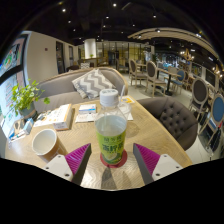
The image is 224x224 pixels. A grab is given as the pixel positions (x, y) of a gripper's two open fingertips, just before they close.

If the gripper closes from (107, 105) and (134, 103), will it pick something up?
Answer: No

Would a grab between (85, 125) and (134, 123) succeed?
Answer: No

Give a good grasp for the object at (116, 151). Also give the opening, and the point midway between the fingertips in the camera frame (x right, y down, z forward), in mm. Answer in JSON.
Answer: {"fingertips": [[94, 113], [125, 111]], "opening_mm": 51, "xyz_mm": [-4, 2, 139]}

